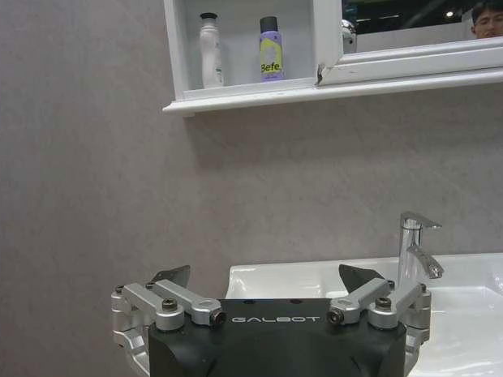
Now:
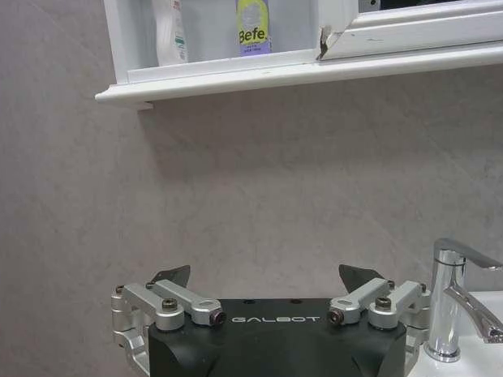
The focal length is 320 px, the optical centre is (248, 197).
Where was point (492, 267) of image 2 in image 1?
[434, 227]
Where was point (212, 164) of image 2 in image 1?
[238, 158]
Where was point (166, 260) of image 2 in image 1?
[202, 231]
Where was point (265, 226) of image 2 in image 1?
[277, 205]
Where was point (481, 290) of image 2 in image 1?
[440, 254]
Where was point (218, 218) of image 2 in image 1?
[242, 199]
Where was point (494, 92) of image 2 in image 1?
[445, 105]
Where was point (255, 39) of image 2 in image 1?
[273, 70]
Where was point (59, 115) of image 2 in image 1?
[124, 121]
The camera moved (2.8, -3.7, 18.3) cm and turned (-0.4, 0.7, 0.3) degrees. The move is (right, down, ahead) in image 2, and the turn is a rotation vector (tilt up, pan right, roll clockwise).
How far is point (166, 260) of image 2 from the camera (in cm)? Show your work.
In image 1: (202, 231)
Lens distortion: small
With the camera's turn undone = (202, 231) rotated by (0.4, -0.7, -0.3) degrees = (198, 229)
Parallax in x = 198 - 166 = 32 px
Pixels from centre = 198 - 248 = -50 px
Depth = (focal length * move right - pixels from centre * move ahead) / parallax = (320 * 2.8 - (-50) * 18.3) / 32 = (896 - (-915)) / 32 = 1811 / 32 = 56.6 cm
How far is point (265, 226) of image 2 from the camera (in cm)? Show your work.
In image 1: (277, 205)
Lens distortion: small
With the camera's turn undone = (277, 205) rotated by (0.4, -0.7, -0.3) degrees = (273, 203)
Parallax in y = 203 - 226 = -23 px
Pixels from centre = 203 - 197 = 6 px
Depth = (focal length * move down - pixels from centre * move ahead) / parallax = (320 * (-3.7) - 6 * 18.3) / (-23) = (-1184 - 109.8) / (-23) = -1293.8 / (-23) = 56.3 cm
